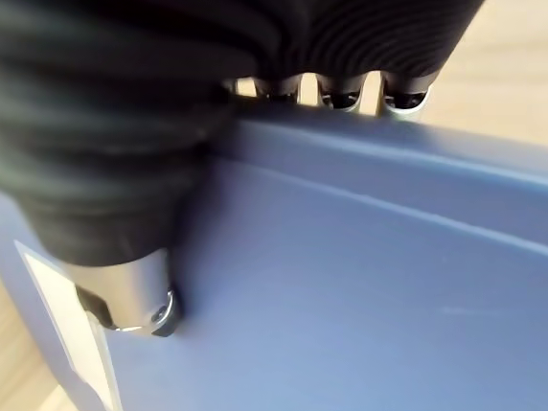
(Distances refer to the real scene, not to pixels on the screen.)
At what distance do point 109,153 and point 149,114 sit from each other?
10 millimetres

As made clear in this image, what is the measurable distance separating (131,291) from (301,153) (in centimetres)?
5.7

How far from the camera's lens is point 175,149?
62 mm

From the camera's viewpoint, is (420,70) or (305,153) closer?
(305,153)

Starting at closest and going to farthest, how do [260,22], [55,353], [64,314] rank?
[260,22], [64,314], [55,353]

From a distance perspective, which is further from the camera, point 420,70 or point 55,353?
point 55,353

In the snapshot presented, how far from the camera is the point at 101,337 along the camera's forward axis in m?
0.137

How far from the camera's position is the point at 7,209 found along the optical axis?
131 mm

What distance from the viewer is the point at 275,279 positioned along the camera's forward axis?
81 millimetres

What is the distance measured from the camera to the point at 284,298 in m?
0.082

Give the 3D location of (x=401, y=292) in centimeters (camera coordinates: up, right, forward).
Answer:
(-2.0, 3.0, 7.0)

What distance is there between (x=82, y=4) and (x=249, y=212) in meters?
0.050

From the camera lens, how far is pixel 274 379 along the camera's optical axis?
9.8 centimetres

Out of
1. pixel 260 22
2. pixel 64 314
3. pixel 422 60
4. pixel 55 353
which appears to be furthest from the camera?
pixel 55 353

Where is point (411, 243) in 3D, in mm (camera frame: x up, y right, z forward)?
(-8, 29, 65)

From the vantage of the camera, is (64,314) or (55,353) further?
(55,353)

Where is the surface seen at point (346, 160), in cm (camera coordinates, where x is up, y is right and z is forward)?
(1.0, 1.6, 6.7)

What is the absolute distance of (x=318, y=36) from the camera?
7.5 centimetres

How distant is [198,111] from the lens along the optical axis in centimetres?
6.0

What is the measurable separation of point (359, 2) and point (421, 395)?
98 mm

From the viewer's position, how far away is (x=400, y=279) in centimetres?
6.9

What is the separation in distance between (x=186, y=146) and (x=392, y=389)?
85 millimetres

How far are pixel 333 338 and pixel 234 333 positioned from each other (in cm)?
3.5
